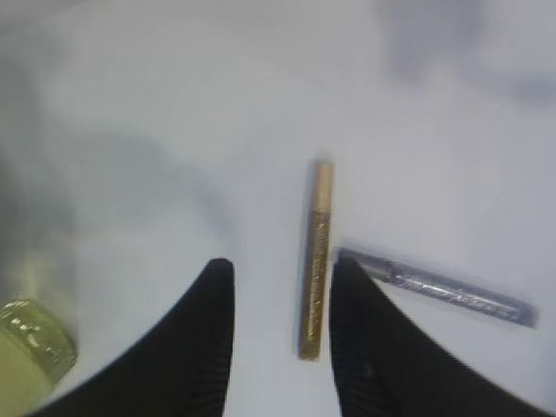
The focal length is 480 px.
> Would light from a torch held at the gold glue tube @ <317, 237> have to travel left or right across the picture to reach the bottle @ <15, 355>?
left
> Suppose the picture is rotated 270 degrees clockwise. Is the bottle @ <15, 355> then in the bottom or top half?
bottom
